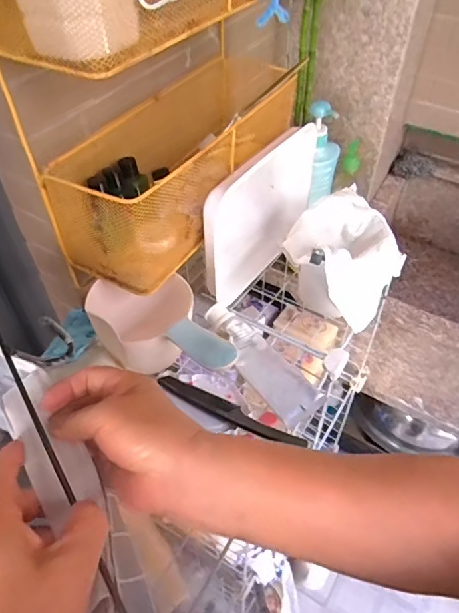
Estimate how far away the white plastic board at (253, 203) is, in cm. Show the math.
Endpoints: (312, 123), (225, 306)
Actual span ≈ 26.3 cm
Span in pixels = √((312 − 225)² + (306 − 123)²) = 203 px
Focal length ≈ 480 px
Depth = focal length × actual span / span in pixels = 480 × 26.3 / 203 = 62.2 cm
